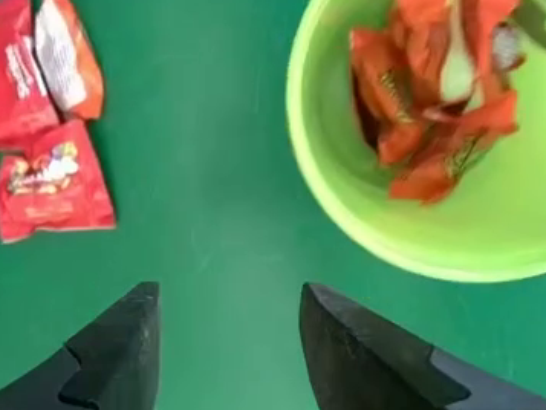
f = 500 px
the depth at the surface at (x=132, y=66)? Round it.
12 inches or so.
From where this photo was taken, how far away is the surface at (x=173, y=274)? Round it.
I'd say 13 inches.
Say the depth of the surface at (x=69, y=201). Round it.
The depth is 12 inches.
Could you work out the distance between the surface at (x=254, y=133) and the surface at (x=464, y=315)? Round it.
Roughly 7 inches.
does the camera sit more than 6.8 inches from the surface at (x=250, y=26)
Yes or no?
yes
